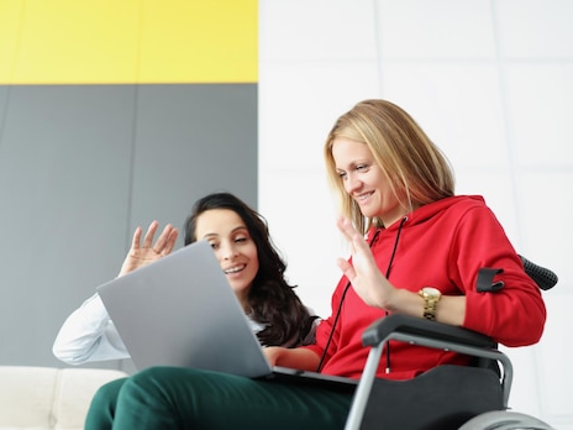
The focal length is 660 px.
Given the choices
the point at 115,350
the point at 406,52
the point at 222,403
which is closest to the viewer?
the point at 222,403

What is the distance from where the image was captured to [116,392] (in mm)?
1188

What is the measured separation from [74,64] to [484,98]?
194 centimetres

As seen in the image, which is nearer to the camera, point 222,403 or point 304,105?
point 222,403

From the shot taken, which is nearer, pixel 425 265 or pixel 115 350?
pixel 425 265

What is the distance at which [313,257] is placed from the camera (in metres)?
2.78

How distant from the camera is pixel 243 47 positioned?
3143 millimetres

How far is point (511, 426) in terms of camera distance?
1098 mm

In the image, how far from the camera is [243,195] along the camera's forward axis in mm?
2868

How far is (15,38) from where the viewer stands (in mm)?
3156

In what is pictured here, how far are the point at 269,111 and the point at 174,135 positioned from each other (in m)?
0.45

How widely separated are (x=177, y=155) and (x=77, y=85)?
0.59 meters

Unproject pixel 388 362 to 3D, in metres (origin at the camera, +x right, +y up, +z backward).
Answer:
(0.20, -0.29, -1.30)

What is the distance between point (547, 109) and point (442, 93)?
0.51 meters

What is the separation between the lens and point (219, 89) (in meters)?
3.08

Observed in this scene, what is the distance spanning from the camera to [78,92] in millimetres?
3068

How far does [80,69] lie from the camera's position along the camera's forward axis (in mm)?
3105

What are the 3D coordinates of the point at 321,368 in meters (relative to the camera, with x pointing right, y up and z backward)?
(0.08, -0.36, -1.52)

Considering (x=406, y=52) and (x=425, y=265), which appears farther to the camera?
(x=406, y=52)

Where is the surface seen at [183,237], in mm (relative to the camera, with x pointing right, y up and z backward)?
(-429, -95, -2753)

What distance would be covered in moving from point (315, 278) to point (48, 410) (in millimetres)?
1143

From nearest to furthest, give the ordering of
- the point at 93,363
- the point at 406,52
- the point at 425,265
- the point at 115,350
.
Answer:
the point at 425,265 < the point at 115,350 < the point at 93,363 < the point at 406,52

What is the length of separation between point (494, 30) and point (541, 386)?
1.71 m
